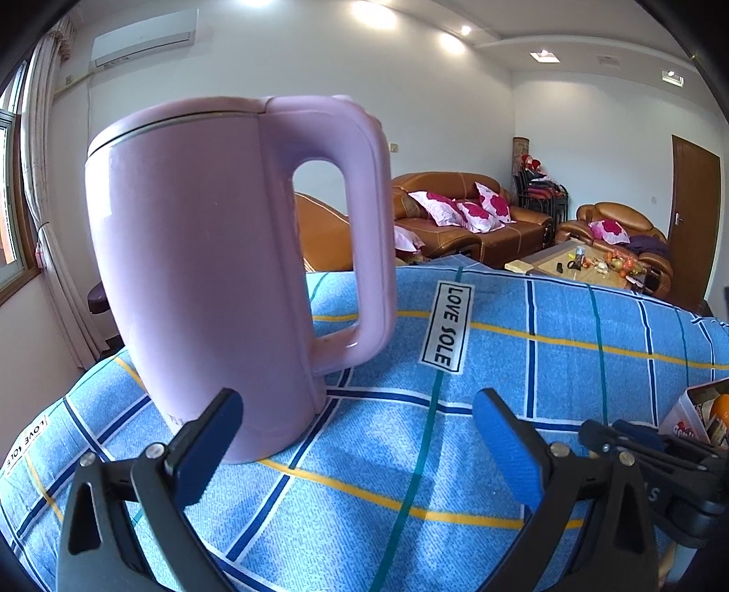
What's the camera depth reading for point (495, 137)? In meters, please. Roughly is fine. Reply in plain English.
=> About 2.91 m from the camera.
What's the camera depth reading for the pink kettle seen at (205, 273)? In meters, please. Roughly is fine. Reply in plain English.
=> About 0.11 m from the camera.
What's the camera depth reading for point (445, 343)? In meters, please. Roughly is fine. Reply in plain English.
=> About 0.22 m from the camera.
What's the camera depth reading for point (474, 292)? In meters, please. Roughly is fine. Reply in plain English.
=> About 0.25 m from the camera.
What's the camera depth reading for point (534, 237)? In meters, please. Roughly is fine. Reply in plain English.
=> About 2.35 m from the camera.
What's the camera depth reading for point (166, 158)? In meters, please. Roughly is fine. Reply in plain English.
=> About 0.08 m from the camera.
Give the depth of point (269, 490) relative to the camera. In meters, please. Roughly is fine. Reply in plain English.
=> About 0.14 m from the camera.
